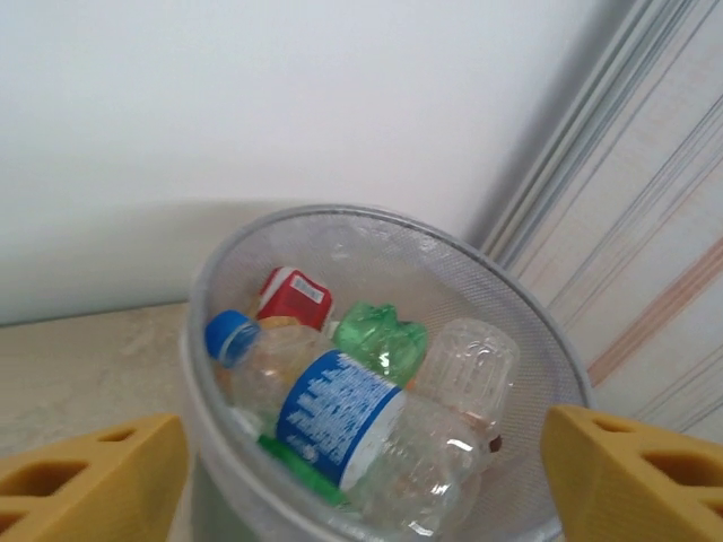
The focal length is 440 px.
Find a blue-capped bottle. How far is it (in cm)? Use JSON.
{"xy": [395, 451], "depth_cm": 19.7}
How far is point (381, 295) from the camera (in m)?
0.404
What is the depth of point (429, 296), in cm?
40.0
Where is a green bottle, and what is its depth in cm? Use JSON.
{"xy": [390, 347], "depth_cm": 28.4}
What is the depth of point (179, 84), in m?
0.433
